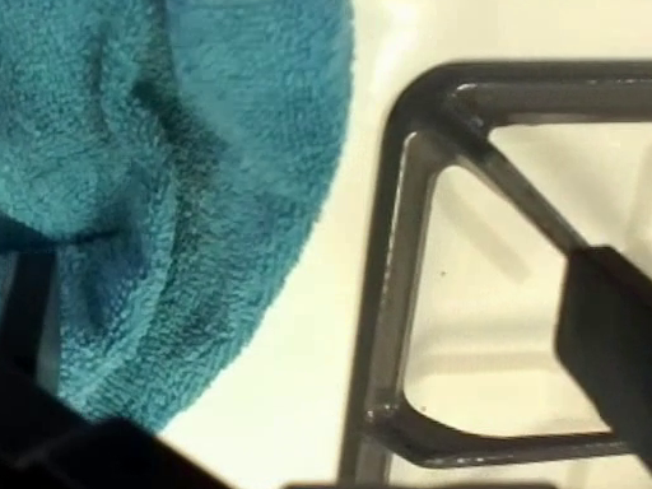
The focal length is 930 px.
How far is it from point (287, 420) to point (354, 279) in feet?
0.177

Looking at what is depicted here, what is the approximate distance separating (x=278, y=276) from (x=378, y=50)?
0.073m

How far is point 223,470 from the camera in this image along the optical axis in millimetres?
315

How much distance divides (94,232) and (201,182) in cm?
3.2

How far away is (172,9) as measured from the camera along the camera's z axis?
0.650 feet

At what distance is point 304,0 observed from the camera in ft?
0.654

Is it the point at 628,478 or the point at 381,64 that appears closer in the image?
the point at 381,64

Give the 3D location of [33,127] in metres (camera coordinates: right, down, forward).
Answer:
(-0.068, -0.027, 0.211)

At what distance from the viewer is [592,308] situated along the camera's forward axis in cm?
16.2

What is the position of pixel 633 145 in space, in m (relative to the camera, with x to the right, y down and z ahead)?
(0.102, -0.035, 0.344)

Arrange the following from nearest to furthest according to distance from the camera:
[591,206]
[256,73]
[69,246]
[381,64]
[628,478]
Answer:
[256,73], [69,246], [381,64], [591,206], [628,478]

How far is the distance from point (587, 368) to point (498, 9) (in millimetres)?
135

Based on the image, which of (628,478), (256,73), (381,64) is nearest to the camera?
(256,73)

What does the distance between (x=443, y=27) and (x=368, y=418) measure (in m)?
0.127

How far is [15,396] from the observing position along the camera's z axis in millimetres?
108

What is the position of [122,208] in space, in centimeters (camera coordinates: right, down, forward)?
(-5.0, -0.9, 22.8)

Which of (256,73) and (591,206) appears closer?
(256,73)

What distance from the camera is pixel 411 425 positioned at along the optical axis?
312mm

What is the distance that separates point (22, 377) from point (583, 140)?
25.9 cm

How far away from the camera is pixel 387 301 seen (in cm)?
29.9

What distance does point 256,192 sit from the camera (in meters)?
0.226

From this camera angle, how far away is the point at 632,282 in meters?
0.153

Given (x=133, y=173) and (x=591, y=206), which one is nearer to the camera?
(x=133, y=173)
